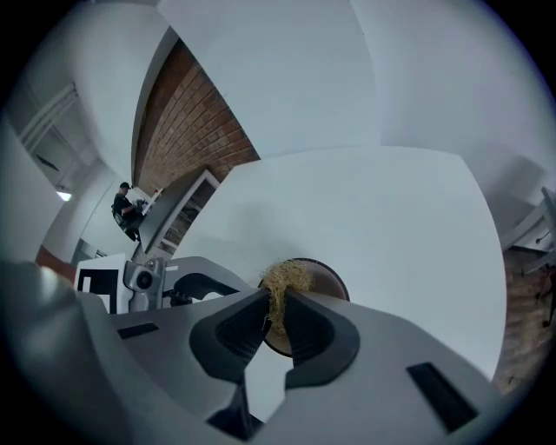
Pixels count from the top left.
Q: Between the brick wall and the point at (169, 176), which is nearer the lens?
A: It's the brick wall.
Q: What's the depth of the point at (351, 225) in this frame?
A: That's 20.2 cm.
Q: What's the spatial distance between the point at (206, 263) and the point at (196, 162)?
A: Approximately 115.8 cm.
